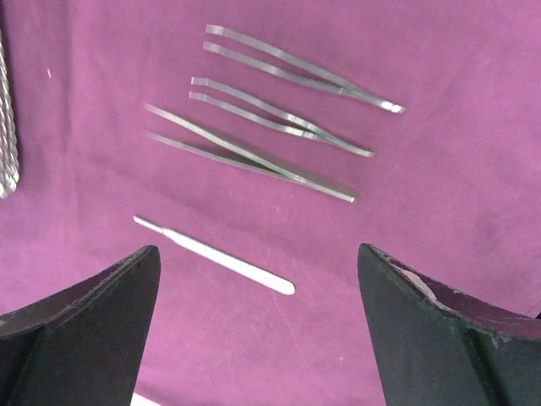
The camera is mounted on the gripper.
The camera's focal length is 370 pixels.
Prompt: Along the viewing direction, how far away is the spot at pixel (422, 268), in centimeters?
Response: 21.1 cm

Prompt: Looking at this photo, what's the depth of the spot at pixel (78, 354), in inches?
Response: 3.2 in

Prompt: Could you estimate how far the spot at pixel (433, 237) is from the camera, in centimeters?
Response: 19.9 cm

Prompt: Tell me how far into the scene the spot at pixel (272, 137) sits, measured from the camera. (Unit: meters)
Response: 0.199 m

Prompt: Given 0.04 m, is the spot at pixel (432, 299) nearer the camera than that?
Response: no

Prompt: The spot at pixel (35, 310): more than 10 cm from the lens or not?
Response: no

